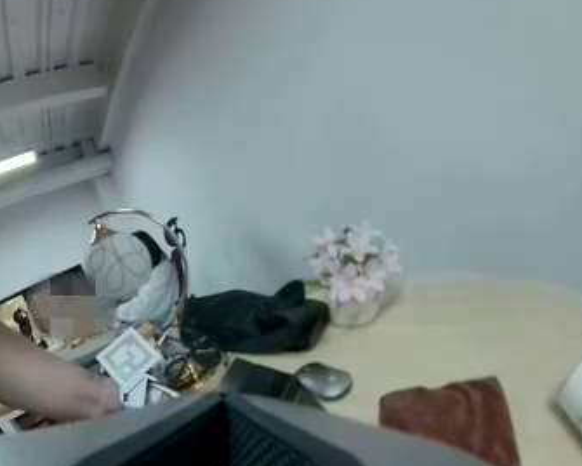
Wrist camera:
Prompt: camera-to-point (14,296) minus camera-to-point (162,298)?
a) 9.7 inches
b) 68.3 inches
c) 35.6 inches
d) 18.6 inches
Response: c)

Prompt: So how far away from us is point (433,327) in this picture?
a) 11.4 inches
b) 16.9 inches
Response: b)

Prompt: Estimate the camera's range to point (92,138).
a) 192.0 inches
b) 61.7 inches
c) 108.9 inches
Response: c)

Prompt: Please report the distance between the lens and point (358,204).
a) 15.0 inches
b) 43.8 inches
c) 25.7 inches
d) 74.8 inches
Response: b)

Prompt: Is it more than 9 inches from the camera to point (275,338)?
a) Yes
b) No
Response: a)

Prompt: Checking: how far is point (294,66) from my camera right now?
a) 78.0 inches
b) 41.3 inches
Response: b)

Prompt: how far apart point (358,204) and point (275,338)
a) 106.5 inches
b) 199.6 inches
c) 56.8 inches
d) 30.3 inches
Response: d)

